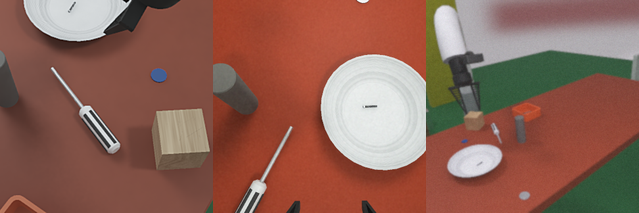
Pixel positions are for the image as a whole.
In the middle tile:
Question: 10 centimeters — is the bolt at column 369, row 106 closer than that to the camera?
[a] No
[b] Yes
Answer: a

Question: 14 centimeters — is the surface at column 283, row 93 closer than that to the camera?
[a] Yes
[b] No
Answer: b

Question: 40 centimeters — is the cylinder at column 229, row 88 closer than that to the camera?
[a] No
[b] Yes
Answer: b

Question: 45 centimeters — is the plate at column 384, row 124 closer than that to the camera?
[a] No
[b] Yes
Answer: b

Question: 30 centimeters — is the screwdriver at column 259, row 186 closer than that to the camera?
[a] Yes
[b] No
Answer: a

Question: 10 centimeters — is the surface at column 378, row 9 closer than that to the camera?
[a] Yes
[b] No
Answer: b

